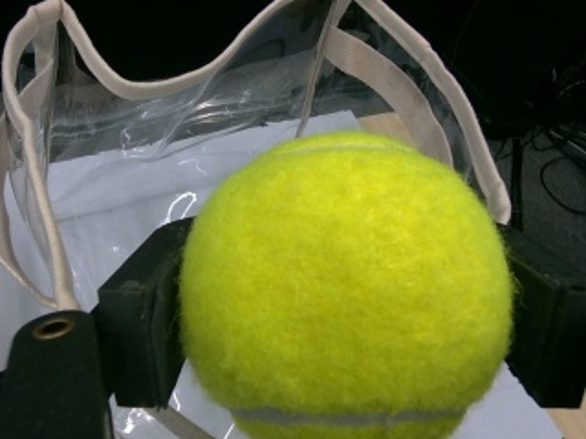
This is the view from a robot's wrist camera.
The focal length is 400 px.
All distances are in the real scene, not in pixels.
Measure the straight-line distance from the point at <537, 282> to the point at <10, 277>.
about 370 millimeters

What's the depth to the point at <293, 220>?
about 62 millimeters

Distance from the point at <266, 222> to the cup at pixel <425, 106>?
not in frame

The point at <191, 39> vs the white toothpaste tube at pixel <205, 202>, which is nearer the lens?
not in the image

Locate the tennis ball and estimate the distance from the camera (millimetres).
<343, 284>, 59 millimeters

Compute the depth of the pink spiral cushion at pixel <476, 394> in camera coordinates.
not found

